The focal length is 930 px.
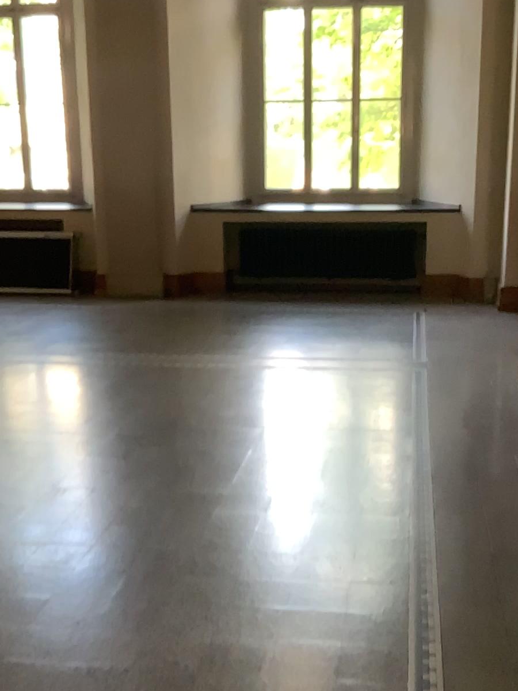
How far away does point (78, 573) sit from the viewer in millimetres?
3264

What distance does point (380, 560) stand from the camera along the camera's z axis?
3319 millimetres

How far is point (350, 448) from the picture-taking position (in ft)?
14.7

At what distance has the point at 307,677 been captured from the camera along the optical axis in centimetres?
260

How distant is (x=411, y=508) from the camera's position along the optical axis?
378 cm

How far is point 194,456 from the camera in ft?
14.5

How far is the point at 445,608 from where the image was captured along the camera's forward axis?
9.72 feet

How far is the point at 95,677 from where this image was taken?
2636mm

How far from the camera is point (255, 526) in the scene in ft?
11.9
